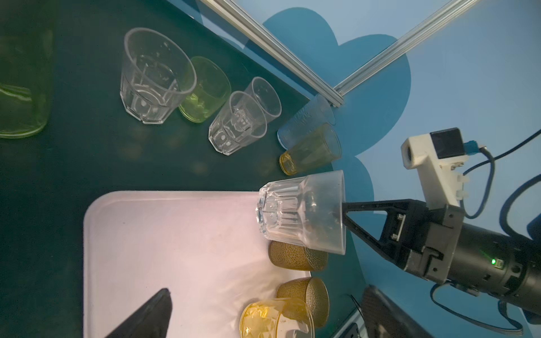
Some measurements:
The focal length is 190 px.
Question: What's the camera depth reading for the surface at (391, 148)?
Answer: Roughly 64.5 centimetres.

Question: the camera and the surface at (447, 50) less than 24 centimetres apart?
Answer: No.

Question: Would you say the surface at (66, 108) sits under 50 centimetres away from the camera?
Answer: Yes.

